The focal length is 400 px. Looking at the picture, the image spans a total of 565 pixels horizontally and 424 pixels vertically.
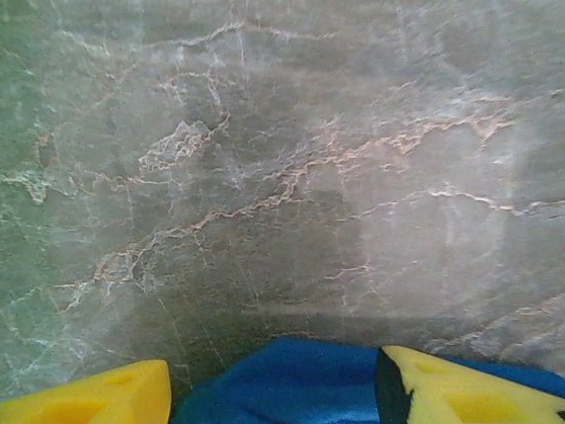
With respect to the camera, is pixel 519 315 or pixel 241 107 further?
pixel 519 315

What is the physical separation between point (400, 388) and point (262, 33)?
0.09 meters

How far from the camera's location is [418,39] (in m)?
0.11

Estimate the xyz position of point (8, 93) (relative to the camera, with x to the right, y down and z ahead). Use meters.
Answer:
(-0.070, -0.030, 0.099)

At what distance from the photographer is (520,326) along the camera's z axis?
0.13 m

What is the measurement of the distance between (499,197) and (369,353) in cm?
6.0

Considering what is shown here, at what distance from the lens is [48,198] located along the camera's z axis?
4.16 inches

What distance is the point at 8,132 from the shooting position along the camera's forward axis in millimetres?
101

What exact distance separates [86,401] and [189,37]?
8.4cm

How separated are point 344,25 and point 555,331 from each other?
0.387 ft

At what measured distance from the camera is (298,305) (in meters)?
0.12

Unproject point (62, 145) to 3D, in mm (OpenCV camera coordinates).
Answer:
(-58, -18, 103)

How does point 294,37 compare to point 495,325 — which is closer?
point 294,37

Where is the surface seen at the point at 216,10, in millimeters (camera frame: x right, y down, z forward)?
(-17, -50, 100)

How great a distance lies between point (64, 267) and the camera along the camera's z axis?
11.0 centimetres

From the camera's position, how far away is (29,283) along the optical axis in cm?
11.0

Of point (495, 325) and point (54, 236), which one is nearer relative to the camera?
point (54, 236)

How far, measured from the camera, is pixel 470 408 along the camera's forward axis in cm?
6.7

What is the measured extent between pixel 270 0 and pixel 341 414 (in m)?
0.11

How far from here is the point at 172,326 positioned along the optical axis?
0.388 ft
